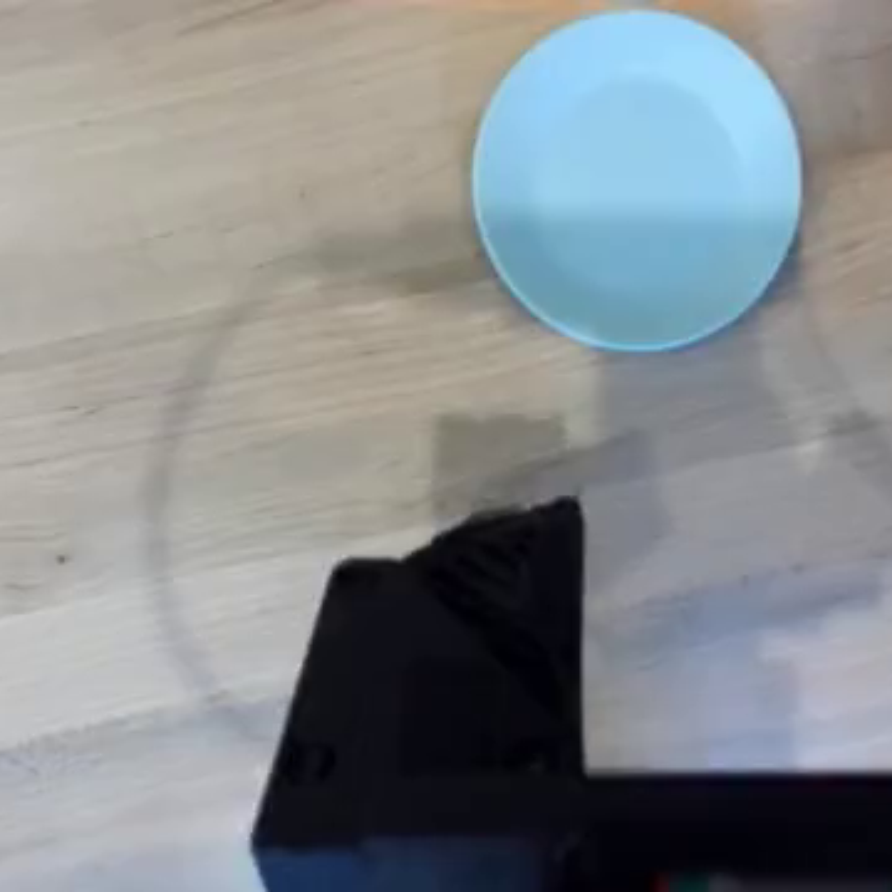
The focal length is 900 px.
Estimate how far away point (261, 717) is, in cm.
33.9
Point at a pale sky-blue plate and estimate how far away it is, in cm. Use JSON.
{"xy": [640, 179], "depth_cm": 31.7}
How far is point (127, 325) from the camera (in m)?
0.32
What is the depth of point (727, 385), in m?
0.33
